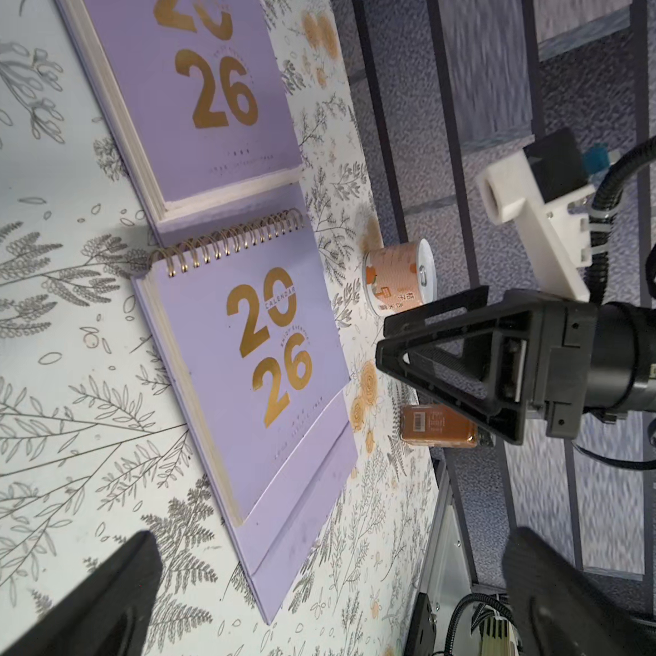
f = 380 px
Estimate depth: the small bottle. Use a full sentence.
Relative to the camera, the small bottle sits at a depth of 45.1 cm.
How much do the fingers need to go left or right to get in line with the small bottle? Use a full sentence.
Seen from the wrist camera, the small bottle is offset from the fingertips by 12.5 cm right.
